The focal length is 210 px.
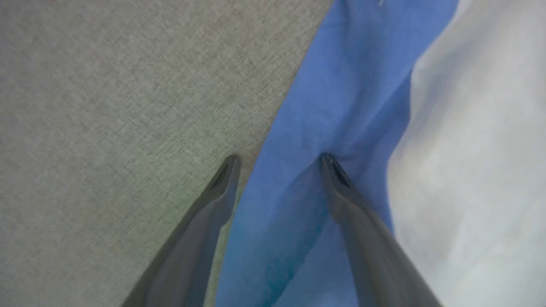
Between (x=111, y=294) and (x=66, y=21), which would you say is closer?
(x=66, y=21)

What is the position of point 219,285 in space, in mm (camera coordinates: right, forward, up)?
(-28, 110, -75)

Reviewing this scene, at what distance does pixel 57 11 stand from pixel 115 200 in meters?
0.08

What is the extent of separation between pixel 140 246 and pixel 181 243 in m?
0.06

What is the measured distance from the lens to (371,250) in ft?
0.20

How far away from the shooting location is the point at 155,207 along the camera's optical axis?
9.2 cm

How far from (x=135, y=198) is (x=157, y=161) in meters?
0.02

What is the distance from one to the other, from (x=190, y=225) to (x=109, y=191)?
0.170 ft

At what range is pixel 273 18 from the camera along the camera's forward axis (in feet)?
0.23

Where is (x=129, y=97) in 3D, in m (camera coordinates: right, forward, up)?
(-0.054, 0.078, 0.019)

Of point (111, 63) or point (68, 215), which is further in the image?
point (68, 215)

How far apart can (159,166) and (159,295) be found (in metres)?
0.05

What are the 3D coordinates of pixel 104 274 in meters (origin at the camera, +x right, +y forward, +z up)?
(-0.090, 0.107, -0.069)

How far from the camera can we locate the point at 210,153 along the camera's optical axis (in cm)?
8.5

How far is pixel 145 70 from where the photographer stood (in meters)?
0.07

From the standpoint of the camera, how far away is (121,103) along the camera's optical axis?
0.08m

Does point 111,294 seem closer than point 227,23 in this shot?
No

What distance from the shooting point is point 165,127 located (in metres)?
0.08

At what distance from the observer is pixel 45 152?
0.284 ft

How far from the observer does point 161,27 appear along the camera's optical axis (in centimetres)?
7.1

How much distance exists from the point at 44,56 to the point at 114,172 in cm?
5.1
